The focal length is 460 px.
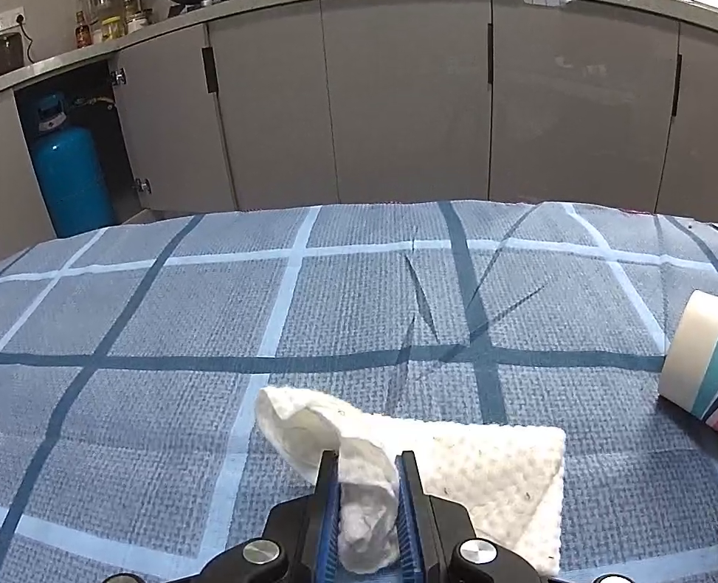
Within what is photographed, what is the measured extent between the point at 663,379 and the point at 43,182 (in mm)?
1715

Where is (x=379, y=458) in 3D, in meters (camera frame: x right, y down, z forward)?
(0.005, 0.039, 0.101)

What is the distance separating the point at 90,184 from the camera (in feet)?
4.780

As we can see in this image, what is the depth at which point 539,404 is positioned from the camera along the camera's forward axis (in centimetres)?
17.5

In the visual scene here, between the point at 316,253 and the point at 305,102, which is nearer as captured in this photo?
the point at 316,253

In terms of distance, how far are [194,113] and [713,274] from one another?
144.5 centimetres

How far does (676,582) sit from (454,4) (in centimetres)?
109.7

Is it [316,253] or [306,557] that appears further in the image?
[316,253]

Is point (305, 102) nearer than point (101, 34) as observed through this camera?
Yes

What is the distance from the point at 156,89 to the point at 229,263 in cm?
137.8

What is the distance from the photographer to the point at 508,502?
112 mm

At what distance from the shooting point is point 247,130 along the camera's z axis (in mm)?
1300

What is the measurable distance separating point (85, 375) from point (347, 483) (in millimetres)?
189

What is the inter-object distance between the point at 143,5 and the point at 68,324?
2.192 meters

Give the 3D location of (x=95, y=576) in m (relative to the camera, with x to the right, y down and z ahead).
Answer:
(-0.098, 0.100, 0.121)

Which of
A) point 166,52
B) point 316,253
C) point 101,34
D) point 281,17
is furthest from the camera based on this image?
point 101,34

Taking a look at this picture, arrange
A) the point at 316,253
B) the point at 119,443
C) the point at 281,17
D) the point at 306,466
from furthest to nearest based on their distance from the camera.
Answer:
the point at 281,17 → the point at 316,253 → the point at 119,443 → the point at 306,466

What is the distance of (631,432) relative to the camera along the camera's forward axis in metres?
0.159

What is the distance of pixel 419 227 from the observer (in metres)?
0.311

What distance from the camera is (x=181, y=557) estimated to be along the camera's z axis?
0.130 m

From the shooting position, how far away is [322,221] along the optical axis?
0.338m

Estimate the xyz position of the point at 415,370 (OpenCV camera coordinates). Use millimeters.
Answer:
(25, 35, 197)

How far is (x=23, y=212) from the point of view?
113.4cm
